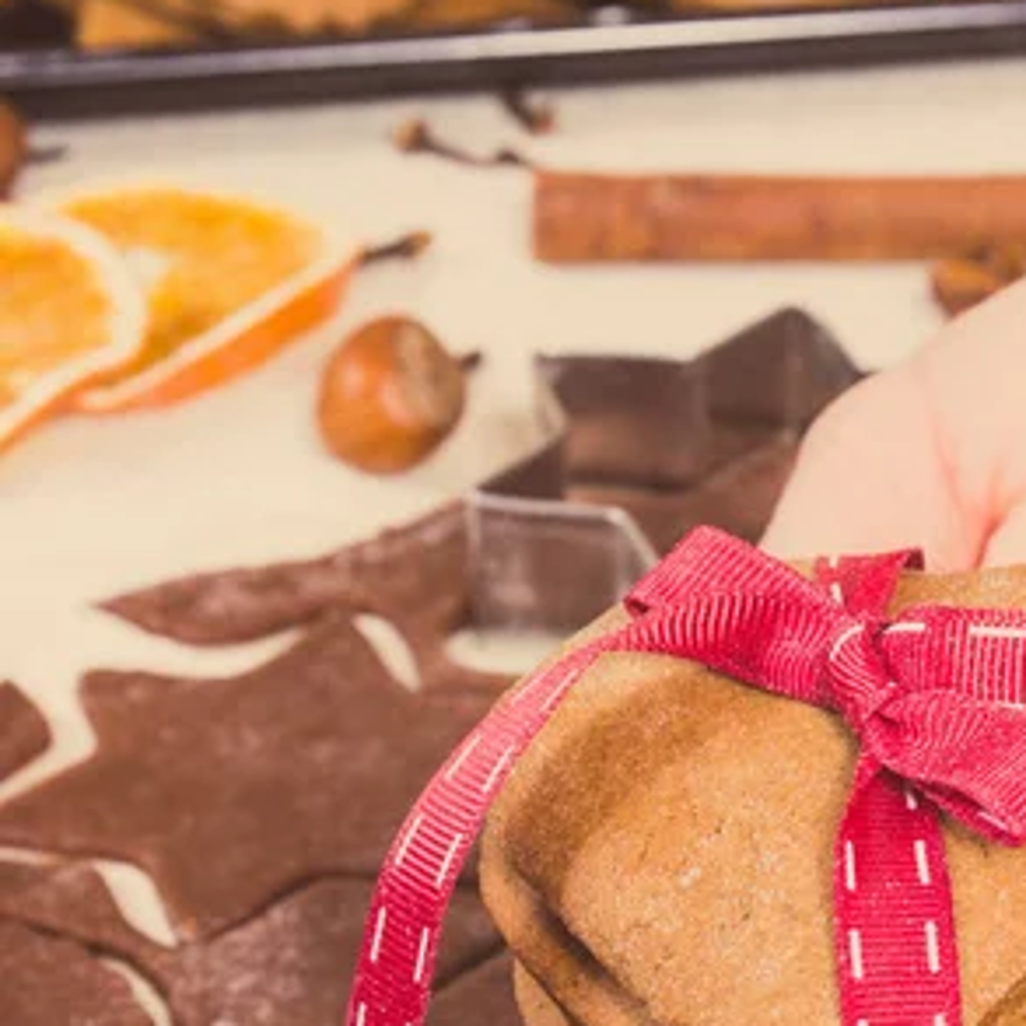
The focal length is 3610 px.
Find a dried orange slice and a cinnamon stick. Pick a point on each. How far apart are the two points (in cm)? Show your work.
Dried orange slice: pixel (208, 285), depth ≈ 48.6 cm
Cinnamon stick: pixel (810, 215), depth ≈ 49.2 cm
Offset across the image ≈ 8.2 cm
Depth offset = 49.2 - 48.6 = 0.6 cm
Total distance = √(offset across the image² + depth offset²) = √(8.2² + 0.6²) = 8.2 cm
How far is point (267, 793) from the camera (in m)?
0.413
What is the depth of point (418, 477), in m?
0.466
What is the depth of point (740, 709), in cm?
34.1
